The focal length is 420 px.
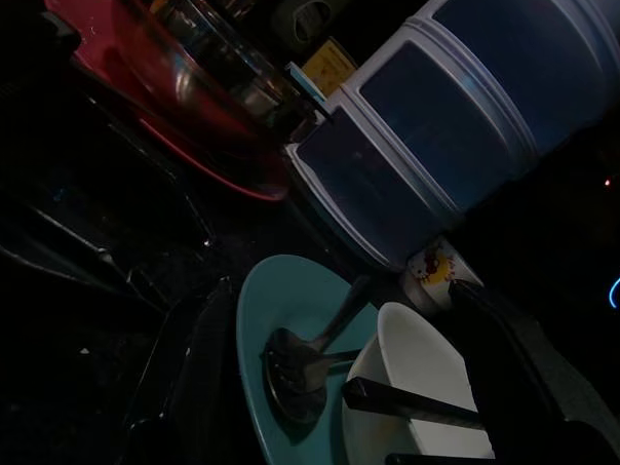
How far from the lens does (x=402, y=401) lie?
5.10 inches

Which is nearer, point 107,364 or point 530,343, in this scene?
point 530,343

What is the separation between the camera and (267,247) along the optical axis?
0.29m

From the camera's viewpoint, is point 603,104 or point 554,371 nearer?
point 554,371

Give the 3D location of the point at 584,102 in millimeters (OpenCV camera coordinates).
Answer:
(299, -142, 446)

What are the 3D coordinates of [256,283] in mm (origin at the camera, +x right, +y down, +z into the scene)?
(-27, 25, 208)

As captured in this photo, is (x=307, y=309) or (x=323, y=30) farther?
(x=323, y=30)

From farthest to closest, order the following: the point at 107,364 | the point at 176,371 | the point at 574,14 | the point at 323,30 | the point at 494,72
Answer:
the point at 323,30, the point at 494,72, the point at 574,14, the point at 107,364, the point at 176,371

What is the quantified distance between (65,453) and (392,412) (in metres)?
0.09

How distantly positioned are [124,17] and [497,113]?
0.34 metres

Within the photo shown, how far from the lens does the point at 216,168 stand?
27.4cm

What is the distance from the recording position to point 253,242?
0.28 metres

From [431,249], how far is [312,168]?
17.9cm

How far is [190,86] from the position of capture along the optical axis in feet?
0.79

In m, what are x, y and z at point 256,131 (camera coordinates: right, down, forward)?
(-0.035, -0.066, 0.268)

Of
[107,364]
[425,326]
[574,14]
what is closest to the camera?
[107,364]

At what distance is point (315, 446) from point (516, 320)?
121 millimetres

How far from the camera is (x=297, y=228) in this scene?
0.38m

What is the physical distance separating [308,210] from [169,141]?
226mm

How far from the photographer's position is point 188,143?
0.855 ft

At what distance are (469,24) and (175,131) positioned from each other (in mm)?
373

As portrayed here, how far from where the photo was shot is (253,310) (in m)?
0.19

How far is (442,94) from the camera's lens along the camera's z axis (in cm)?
43.0
